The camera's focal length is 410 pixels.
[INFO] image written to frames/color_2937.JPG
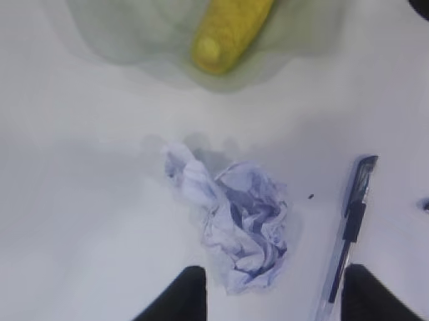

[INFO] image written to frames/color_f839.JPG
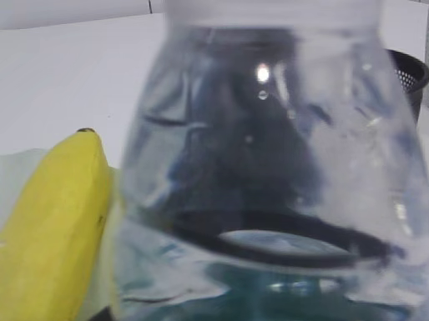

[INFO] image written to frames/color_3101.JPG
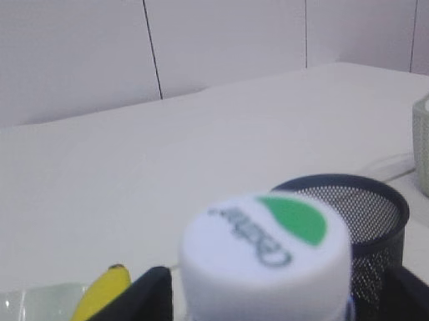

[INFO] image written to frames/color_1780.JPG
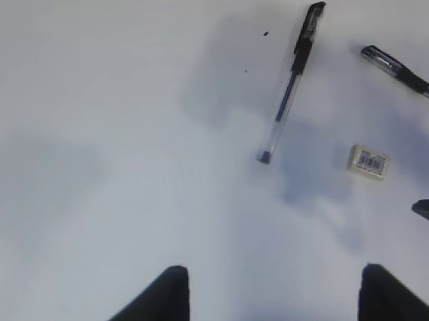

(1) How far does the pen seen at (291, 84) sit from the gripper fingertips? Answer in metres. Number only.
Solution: 0.258
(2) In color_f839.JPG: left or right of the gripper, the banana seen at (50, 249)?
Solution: left
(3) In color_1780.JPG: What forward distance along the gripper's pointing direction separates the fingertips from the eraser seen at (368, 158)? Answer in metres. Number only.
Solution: 0.235
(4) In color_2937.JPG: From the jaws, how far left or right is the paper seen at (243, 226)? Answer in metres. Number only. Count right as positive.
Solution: -0.018
